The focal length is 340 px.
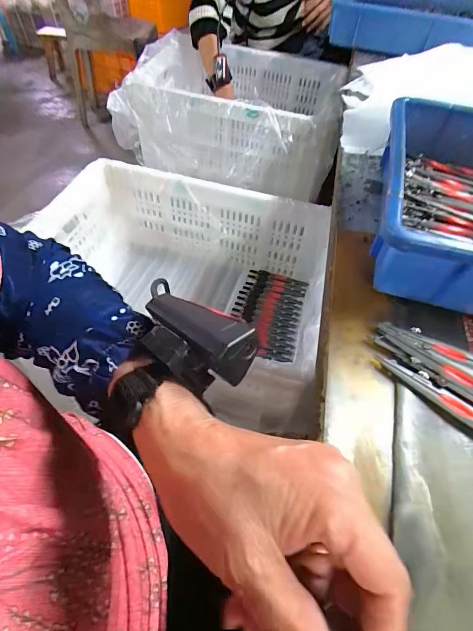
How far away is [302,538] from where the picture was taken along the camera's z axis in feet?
0.429

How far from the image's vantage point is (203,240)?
28.24 inches

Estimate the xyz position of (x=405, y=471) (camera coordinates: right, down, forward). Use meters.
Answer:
(0.110, 0.102, 0.220)

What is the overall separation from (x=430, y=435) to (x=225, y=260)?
22.06 inches

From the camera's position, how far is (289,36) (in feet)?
3.372

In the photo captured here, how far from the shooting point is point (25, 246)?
0.253 m

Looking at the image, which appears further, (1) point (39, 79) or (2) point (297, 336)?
(1) point (39, 79)

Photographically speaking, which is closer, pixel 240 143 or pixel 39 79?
pixel 240 143

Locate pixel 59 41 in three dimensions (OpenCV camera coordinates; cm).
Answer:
(-102.1, -157.8, 194.1)

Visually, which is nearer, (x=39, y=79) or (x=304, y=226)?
(x=304, y=226)

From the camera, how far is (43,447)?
0.657 feet

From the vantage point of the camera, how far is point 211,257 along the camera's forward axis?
736 mm

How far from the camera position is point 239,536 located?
0.126 m

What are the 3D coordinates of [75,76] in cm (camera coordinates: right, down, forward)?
(-86.8, -128.5, 181.6)

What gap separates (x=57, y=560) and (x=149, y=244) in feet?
2.134

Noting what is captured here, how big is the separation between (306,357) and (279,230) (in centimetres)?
30.6

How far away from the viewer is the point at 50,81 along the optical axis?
204.3 centimetres

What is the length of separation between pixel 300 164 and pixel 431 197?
0.466 m

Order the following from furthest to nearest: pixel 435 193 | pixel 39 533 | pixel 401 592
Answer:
pixel 435 193 → pixel 39 533 → pixel 401 592

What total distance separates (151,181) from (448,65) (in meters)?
0.608

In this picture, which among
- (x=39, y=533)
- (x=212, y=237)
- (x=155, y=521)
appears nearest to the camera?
(x=39, y=533)

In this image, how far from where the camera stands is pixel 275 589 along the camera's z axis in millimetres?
124

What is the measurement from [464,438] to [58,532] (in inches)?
10.56
